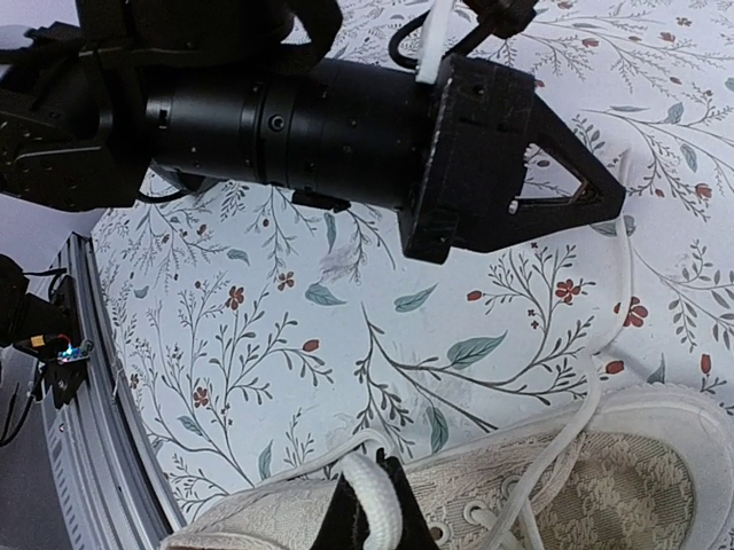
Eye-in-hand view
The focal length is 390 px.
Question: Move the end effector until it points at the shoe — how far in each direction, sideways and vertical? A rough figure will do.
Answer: Right: 9 centimeters, then down: 2 centimeters

